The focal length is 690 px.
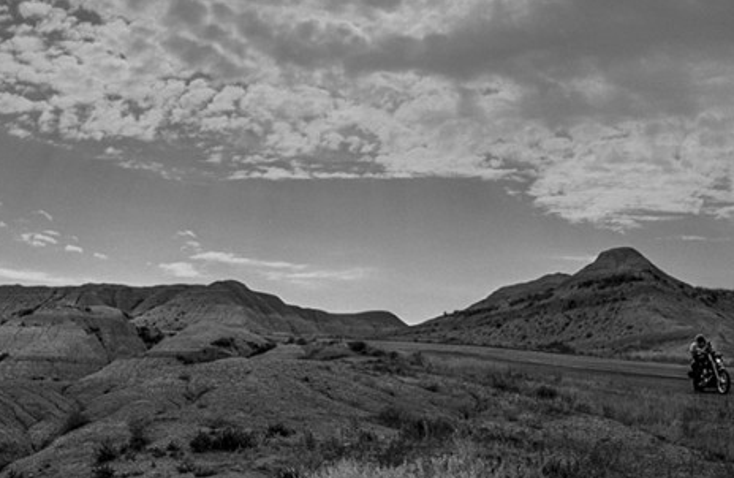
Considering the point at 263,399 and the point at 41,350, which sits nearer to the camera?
the point at 263,399

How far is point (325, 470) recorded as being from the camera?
12.4 meters

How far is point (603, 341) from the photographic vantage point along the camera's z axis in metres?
79.3

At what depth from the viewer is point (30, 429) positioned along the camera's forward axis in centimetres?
2167

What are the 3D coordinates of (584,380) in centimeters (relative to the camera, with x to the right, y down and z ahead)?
(1005, 663, 3286)

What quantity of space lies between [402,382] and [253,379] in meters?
7.09

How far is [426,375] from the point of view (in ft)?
105

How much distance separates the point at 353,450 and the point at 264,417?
4844 mm

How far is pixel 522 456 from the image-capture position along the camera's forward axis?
14509 mm

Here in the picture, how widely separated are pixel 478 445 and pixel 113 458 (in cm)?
820

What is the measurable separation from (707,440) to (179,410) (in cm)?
1421

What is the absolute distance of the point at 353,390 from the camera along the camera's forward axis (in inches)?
957

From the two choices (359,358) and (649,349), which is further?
(649,349)

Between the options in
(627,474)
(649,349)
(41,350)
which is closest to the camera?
(627,474)

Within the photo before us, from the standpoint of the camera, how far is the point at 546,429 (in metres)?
19.7

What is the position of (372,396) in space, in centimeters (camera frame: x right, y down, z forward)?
(16, 550, 2397)

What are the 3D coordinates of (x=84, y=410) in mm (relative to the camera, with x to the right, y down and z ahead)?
(-9255, 5646, 21860)

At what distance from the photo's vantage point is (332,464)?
1340 centimetres

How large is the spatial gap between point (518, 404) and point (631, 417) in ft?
13.4

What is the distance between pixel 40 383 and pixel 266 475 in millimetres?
18850

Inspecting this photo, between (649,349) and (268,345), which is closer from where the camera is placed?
(268,345)

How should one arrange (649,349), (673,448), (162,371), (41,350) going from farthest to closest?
(649,349) → (41,350) → (162,371) → (673,448)

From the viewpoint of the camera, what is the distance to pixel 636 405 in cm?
2361
